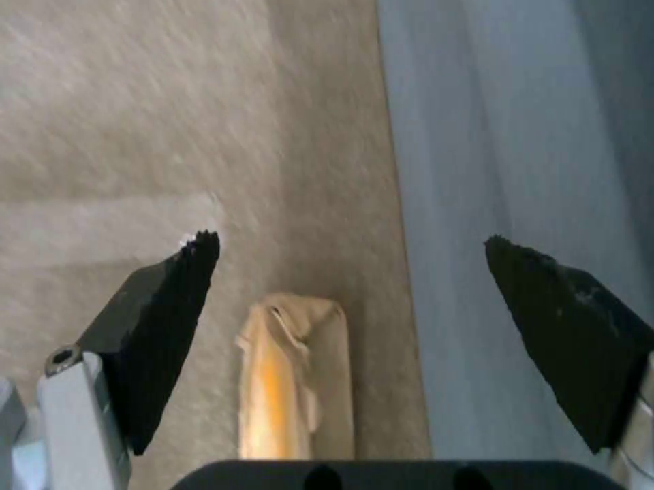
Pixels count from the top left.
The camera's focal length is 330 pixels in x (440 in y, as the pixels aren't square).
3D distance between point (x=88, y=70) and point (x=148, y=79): 2 inches
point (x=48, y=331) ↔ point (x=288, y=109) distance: 10 inches
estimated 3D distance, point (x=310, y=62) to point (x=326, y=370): 10 inches
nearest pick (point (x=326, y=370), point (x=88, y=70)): point (x=326, y=370)
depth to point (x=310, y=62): 15 inches
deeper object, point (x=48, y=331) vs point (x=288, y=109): point (x=288, y=109)
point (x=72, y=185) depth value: 12 inches
